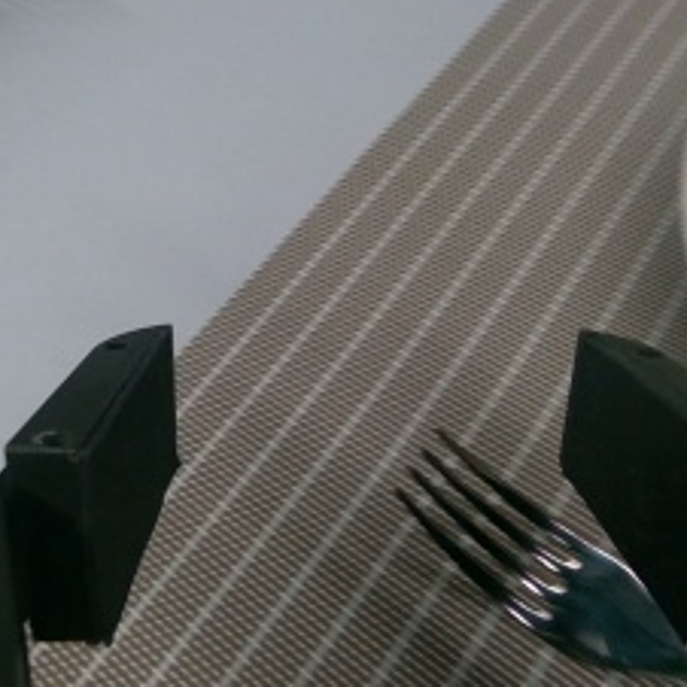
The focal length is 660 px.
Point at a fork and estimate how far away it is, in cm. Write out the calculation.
Location: (569, 591)
Edge pixels: (534, 630), (594, 549)
Size in pixels = sqrt((594 - 534)^2 + (630 - 549)^2) = 101 px
True size ≈ 2.2 cm
Distance from the camera = focal length * true size / size in pixels = 660 * 2.2 / 101 = 14.4 cm
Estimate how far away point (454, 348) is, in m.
0.176
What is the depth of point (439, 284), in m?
0.187
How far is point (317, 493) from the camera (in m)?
0.160
